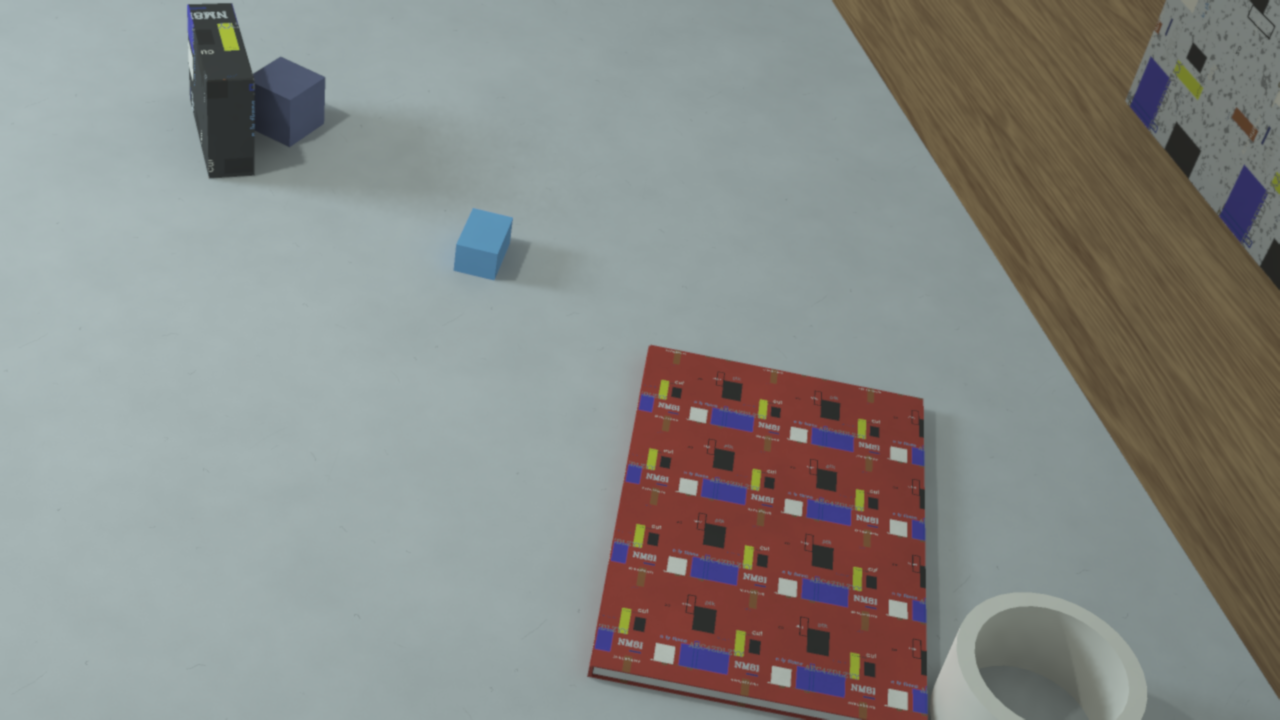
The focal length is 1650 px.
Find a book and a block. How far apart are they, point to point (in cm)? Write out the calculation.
Book: pixel (769, 544), depth: about 88.3 cm
Block: pixel (483, 244), depth: about 101.9 cm
Offset across the image: about 23.7 cm
Depth offset = 101.9 - 88.3 = 13.6 cm
Total distance = sqrt(offset across the image^2 + depth offset^2) = sqrt(23.7^2 + 13.6^2) = 27.3 cm
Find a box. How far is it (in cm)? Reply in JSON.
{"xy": [221, 90], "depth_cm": 101.9}
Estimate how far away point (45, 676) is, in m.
0.764
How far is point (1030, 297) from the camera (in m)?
2.243
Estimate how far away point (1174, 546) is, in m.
0.943
